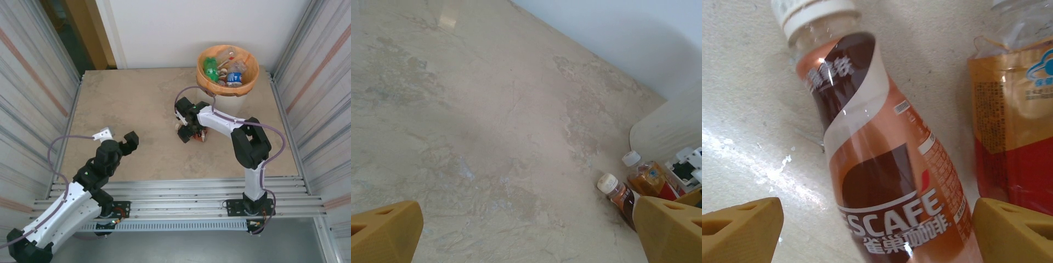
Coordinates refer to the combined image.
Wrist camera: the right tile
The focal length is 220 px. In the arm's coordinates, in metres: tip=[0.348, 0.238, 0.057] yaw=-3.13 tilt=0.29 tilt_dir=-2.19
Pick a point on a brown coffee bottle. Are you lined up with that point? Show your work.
Brown coffee bottle: at (883, 165)
Where the gripper would land: (877, 207)
Gap right in the picture ≈ 0.000 m
Gap up in the picture ≈ 0.024 m
Picture right, in the arm's axes = (cos(yaw), sin(yaw)) = (cos(-3.13), sin(-3.13)) = (-1.000, -0.012)
Picture up, in the arm's axes = (-sin(yaw), cos(yaw)) = (0.012, -1.000)
Move = gap right × picture right + gap up × picture up = 0.000 × (-1.000, -0.012) + 0.024 × (0.012, -1.000) = (0.000, -0.024) m
Target = tip + move = (0.348, 0.238) + (0.000, -0.024) = (0.348, 0.214) m
Distance to move = √(0.000² + (-0.024)²) = 0.024 m
Lined up (within 0.02 m)? 0.024 ≥ 0.02, so no
